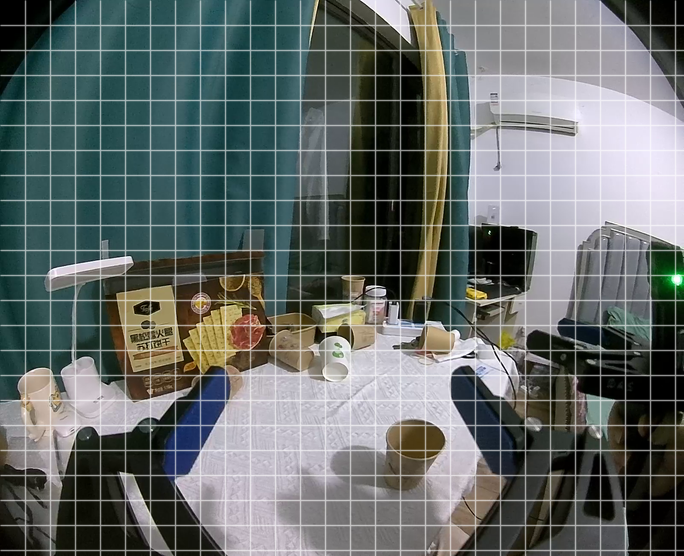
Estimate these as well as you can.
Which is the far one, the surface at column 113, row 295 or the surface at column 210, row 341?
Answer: The surface at column 210, row 341.
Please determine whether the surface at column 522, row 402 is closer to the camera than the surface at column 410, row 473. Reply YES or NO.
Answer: NO.
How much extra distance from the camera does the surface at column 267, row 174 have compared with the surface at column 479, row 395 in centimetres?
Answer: 47.3 centimetres.
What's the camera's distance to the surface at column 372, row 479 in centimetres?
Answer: 29.2 centimetres.
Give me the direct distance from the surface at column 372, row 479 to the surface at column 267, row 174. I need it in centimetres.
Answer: 62.8 centimetres.
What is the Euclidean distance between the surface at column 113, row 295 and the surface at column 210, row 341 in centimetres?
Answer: 21.6 centimetres.
